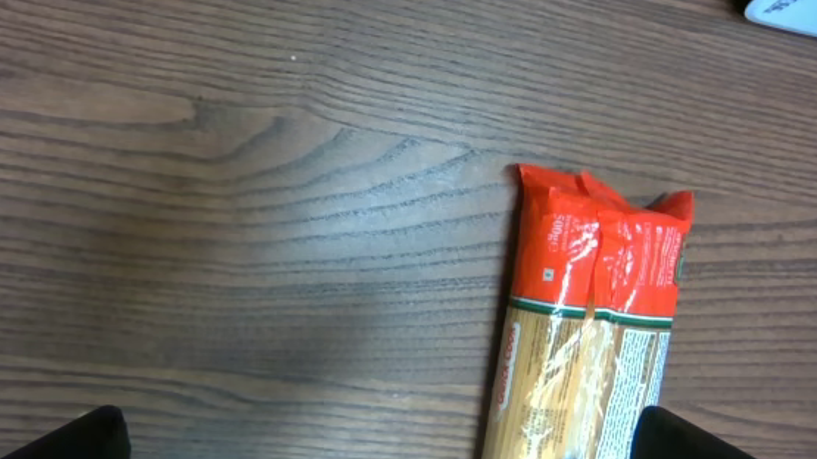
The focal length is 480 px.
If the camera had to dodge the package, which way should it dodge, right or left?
left

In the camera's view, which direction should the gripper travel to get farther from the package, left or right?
left

